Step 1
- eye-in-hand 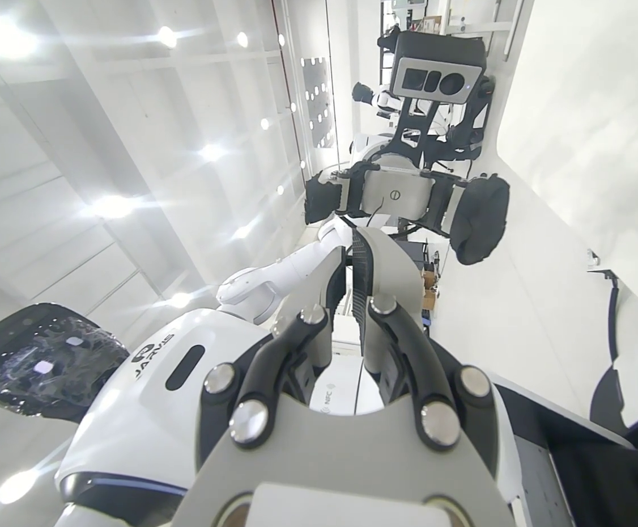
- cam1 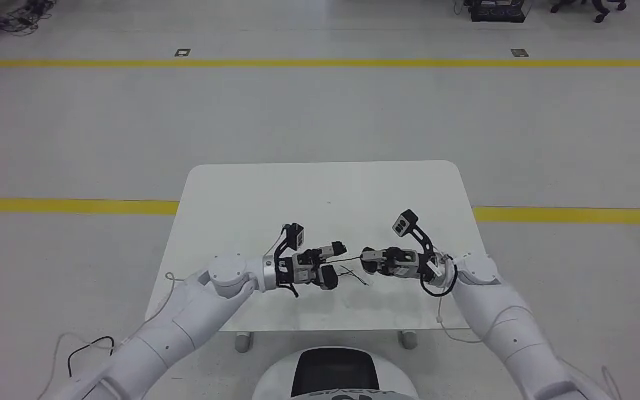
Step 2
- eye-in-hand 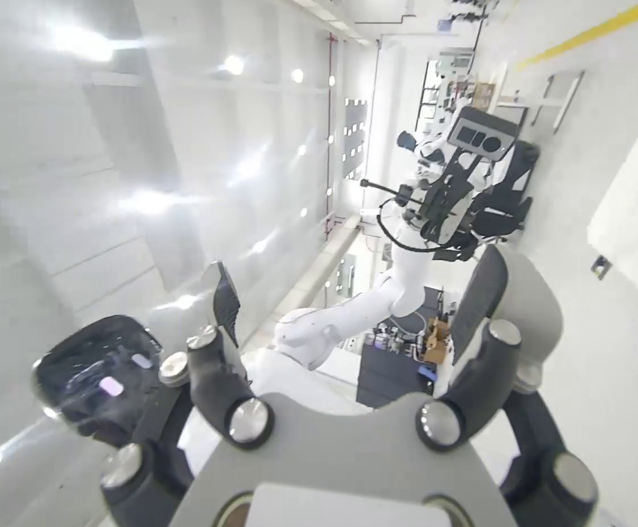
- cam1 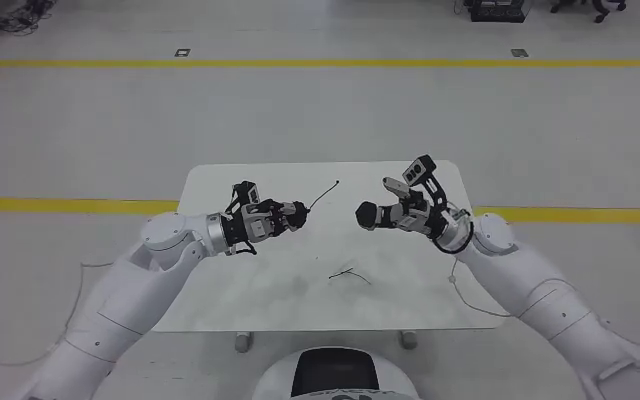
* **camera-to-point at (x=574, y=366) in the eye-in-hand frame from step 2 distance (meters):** 1.34
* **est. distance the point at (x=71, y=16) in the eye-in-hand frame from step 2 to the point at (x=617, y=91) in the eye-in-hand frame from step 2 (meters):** 6.47
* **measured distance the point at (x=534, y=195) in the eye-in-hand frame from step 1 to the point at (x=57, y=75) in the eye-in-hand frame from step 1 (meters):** 5.04
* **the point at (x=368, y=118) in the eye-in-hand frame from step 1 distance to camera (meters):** 5.70
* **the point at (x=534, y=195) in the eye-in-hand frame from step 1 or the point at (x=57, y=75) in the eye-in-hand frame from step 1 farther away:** point at (x=57, y=75) in the eye-in-hand frame from step 1
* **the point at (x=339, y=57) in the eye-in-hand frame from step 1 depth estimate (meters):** 5.30
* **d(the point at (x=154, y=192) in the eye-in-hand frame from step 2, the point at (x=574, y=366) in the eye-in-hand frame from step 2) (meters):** 6.27
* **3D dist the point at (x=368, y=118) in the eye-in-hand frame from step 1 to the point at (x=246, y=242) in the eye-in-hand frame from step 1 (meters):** 4.09
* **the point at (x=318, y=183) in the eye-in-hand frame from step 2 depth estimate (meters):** 9.03
